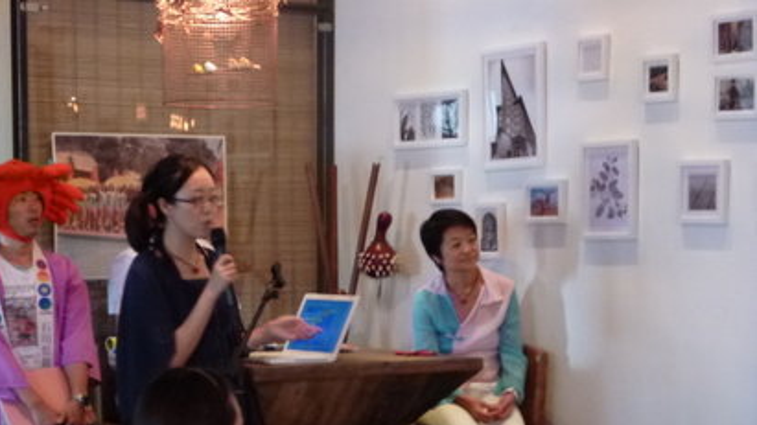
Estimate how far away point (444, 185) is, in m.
7.663
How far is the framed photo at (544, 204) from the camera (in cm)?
730.5
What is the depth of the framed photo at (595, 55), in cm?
711.1
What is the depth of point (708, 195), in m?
6.769
